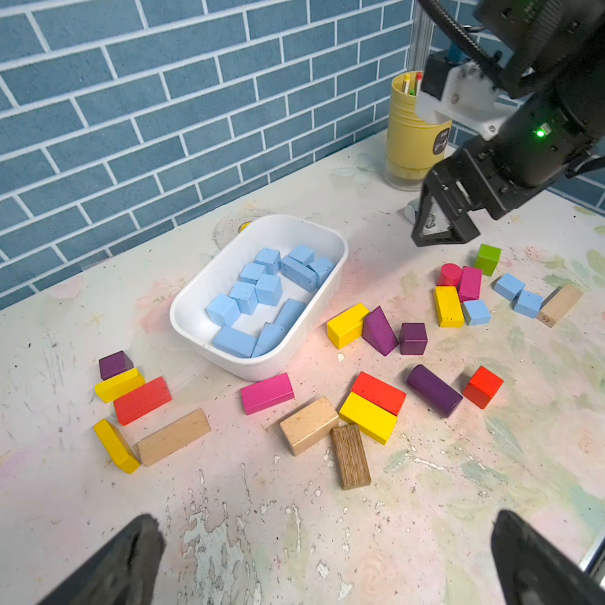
the yellow rectangular brick near [359, 412] offset left or right: 4.0 cm to the right.
gripper-closest of the purple wooden cylinder near [443, 398] and the blue block near [232, 341]: The purple wooden cylinder.
tool tip to the yellow rectangular brick near [359, 412] along axis: 23.3 cm.
